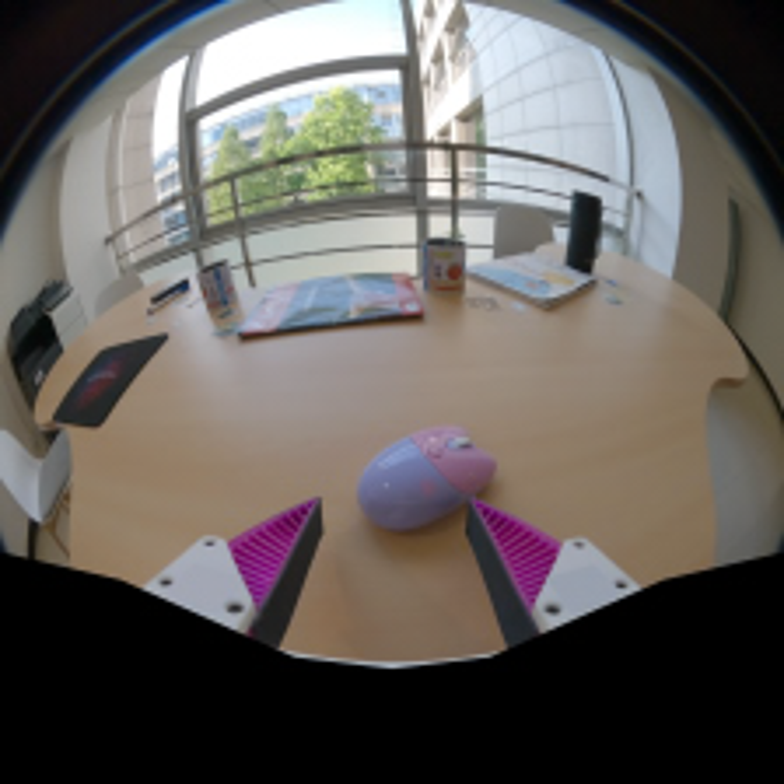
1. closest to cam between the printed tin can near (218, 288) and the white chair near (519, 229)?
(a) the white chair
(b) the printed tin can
b
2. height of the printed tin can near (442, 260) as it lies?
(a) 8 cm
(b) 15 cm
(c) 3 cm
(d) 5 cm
a
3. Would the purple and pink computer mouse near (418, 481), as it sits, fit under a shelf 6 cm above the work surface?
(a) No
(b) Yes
b
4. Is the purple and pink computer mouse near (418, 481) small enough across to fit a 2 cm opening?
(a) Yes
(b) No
b
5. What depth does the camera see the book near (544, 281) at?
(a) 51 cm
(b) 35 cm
a
